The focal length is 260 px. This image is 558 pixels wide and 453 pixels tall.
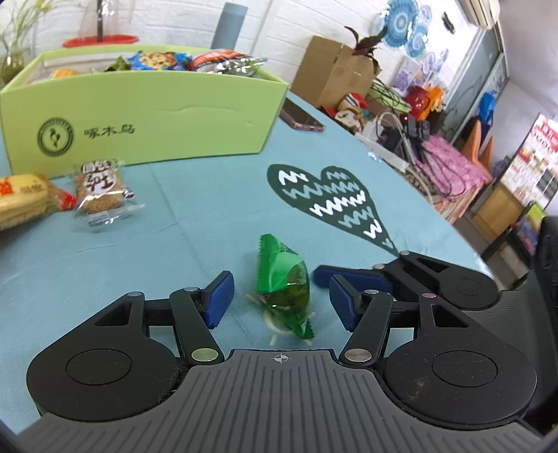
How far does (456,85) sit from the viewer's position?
1603 mm

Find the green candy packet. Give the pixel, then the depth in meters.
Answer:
(284, 286), 0.132 meters

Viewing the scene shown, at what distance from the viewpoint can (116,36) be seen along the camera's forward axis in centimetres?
40.2

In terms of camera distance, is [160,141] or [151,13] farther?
[151,13]

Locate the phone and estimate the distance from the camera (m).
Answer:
(302, 117), 0.447 m

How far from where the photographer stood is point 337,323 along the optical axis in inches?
6.91

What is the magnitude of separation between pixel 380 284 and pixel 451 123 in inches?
108.06

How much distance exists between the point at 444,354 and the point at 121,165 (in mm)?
261

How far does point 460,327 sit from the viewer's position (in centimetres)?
6.2

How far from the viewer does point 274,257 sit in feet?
0.473

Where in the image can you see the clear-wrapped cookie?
(99, 190)

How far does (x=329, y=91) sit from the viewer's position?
819 millimetres

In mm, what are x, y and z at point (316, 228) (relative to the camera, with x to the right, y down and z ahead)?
(30, 9, 245)

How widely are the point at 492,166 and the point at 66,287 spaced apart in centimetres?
359.6

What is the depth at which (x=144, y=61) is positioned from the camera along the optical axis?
0.199 m

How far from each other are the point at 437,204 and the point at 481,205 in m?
2.075

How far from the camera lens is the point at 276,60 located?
0.784 metres

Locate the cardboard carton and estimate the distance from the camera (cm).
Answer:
[331,70], 75.8 cm

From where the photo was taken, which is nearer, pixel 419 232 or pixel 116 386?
pixel 116 386

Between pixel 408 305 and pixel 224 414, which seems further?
pixel 408 305

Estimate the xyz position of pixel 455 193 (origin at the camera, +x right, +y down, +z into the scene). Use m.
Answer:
(0.671, -0.099, 0.866)
